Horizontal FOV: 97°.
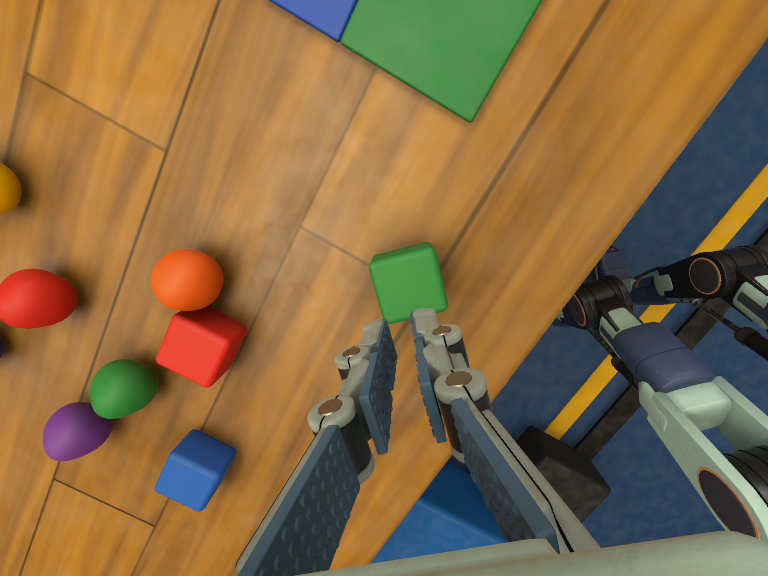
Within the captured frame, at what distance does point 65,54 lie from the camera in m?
0.305

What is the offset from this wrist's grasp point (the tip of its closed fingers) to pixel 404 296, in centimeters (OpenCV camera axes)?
(0.8, -2.4, 12.9)

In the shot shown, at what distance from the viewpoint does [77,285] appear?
362 millimetres

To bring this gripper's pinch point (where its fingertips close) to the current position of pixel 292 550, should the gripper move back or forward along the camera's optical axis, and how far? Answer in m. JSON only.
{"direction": "back", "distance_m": 0.093}

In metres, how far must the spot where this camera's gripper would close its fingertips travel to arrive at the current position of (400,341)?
0.191

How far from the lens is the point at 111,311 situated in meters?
0.368

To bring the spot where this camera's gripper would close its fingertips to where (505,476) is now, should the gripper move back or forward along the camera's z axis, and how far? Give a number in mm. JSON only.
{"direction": "back", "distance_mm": 98}

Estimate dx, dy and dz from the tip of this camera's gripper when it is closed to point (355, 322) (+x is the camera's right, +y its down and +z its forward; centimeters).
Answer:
(-3.9, 0.5, 18.7)

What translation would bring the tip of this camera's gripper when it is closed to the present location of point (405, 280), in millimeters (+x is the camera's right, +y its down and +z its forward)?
(9, -37, 126)

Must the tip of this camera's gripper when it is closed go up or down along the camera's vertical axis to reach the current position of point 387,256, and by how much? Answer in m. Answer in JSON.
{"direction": "up", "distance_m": 0.058}

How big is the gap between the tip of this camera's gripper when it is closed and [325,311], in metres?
0.199

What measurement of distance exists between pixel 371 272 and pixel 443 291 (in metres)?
0.064

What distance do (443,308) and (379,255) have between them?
2.99 inches

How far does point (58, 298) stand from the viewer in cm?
33.1

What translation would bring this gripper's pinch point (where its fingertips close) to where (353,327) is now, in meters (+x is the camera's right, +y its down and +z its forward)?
(-0.041, 0.010, 0.188)

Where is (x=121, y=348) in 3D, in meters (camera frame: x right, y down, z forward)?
(-0.292, 0.067, 0.379)

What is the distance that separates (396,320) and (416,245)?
7.1cm

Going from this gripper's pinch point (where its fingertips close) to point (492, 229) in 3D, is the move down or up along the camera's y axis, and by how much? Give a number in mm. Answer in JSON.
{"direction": "up", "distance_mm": 86}

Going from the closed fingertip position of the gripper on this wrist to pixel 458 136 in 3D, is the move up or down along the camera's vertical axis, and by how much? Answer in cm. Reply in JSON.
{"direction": "up", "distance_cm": 16.5}

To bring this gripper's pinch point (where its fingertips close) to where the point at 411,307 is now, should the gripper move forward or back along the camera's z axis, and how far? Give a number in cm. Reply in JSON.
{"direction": "forward", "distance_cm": 13.2}
